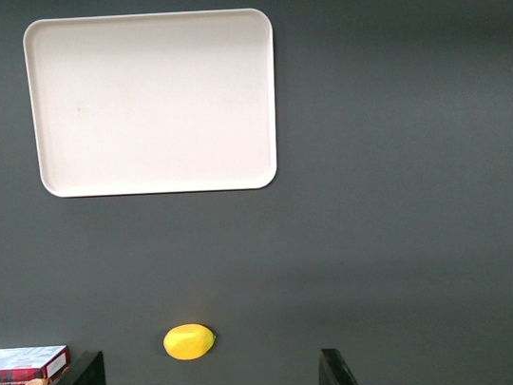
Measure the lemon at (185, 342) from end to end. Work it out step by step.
Physical size ~ 8.6 cm
Opposite edges: (163, 344), (214, 340)
Size in the image = sqrt((214 - 163)**2 + (344 - 340)**2) = 51 px
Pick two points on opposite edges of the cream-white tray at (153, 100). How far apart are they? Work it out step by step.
Physical size ~ 38.9 cm
Opposite edges: (31, 110), (275, 97)
Size in the image = sqrt((275 - 31)**2 + (110 - 97)**2) = 244 px
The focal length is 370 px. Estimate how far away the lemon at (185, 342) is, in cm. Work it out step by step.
Distance = focal length * physical size / size in the image = 370 * 8.6 / 51 = 62.4 cm
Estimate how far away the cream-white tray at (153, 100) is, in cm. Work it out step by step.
Distance = focal length * physical size / size in the image = 370 * 38.9 / 244 = 59.0 cm
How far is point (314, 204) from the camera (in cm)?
60.0
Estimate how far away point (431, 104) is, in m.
0.571
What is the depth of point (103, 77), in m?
0.576
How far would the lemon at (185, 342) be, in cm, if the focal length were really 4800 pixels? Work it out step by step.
Distance = focal length * physical size / size in the image = 4800 * 8.6 / 51 = 809.4 cm
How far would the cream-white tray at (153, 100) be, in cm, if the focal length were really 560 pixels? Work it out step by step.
Distance = focal length * physical size / size in the image = 560 * 38.9 / 244 = 89.3 cm
